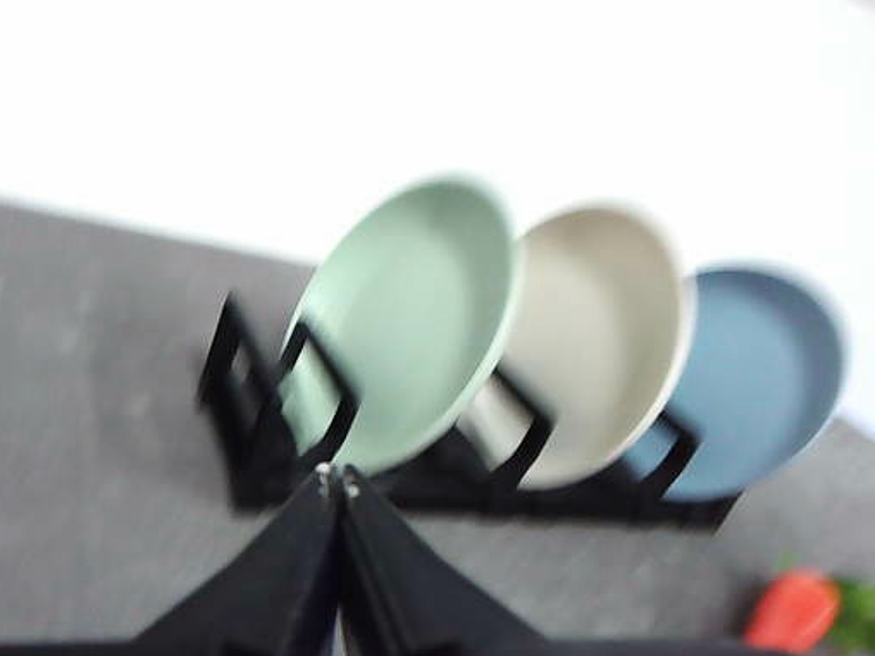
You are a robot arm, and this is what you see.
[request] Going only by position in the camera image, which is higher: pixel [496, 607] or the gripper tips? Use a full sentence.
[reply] The gripper tips are higher in the camera image.
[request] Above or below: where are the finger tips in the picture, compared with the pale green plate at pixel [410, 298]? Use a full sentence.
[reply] In the picture, the finger tips are below the pale green plate at pixel [410, 298].
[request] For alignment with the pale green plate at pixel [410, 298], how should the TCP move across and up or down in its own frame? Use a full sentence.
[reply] The sideways and vertical offset from the gripper's axis to the pale green plate at pixel [410, 298] is 49mm right and 85mm down.
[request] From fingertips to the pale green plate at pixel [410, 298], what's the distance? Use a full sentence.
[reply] The pale green plate lies roughly 383mm from the fingertips.
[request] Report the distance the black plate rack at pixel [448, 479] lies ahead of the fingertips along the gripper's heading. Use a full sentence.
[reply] Projected onto the approach axis, the distance from the fingertips to the black plate rack comes to 352mm.
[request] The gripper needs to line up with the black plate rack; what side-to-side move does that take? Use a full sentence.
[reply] The horizontal offset in the image from the tool tip to the black plate rack is 77mm right.
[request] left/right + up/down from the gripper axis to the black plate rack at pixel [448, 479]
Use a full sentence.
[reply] In gripper coordinates, pointing the fingers straight at the black plate rack at pixel [448, 479] calls for a shift of 77mm right and 210mm down.
